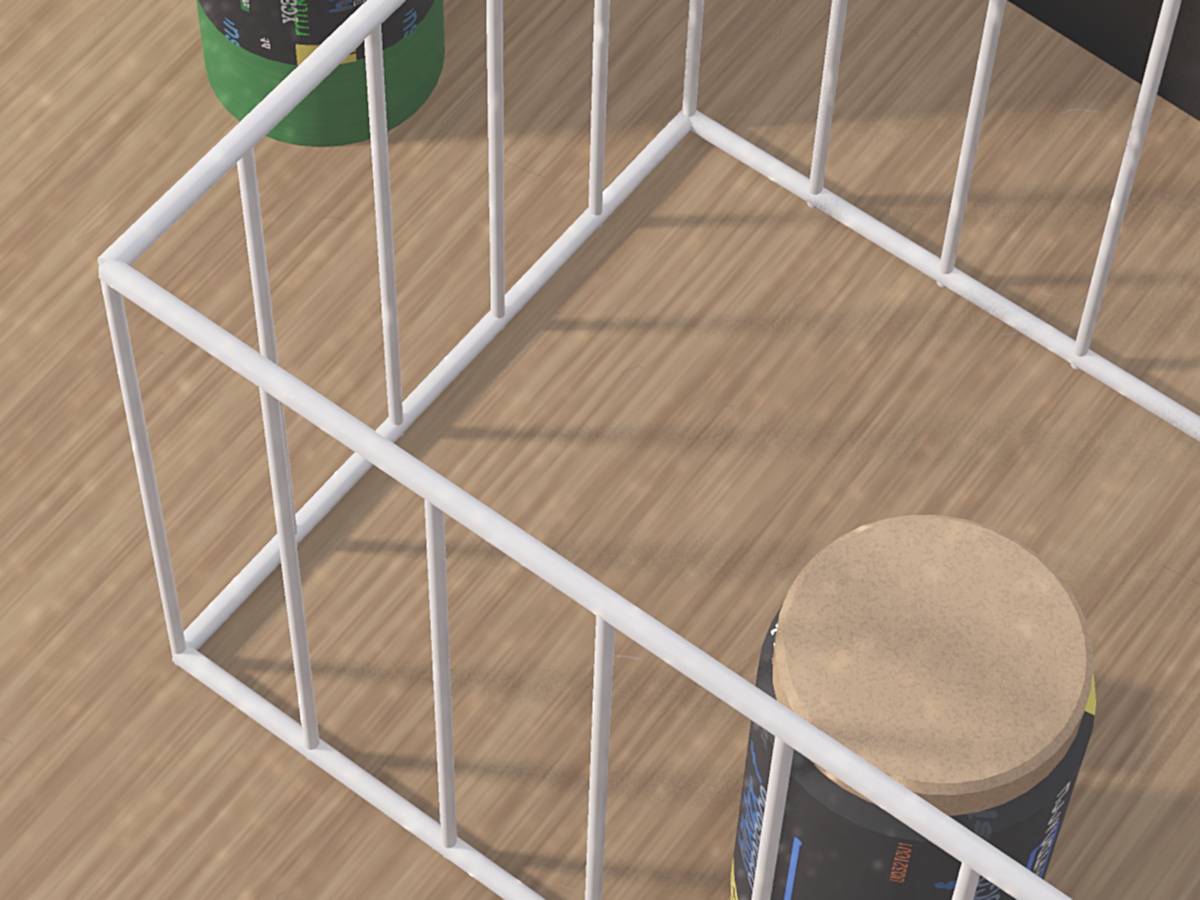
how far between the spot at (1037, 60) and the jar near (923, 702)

A straight line from the spot at (1037, 60) to the jar near (923, 702) would be 34.3 cm long.

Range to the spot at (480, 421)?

The estimated depth of the spot at (480, 421) from the camera is 95.7 cm.

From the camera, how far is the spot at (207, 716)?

In this image, the depth of the spot at (207, 716) is roughly 90.4 cm.

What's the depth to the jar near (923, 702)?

In camera coordinates, the jar near (923, 702) has a depth of 75.0 cm.

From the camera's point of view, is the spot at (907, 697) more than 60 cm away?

Yes

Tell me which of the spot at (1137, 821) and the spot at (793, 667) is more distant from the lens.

Of the spot at (1137, 821) and the spot at (793, 667), the more distant from the viewpoint is the spot at (1137, 821).

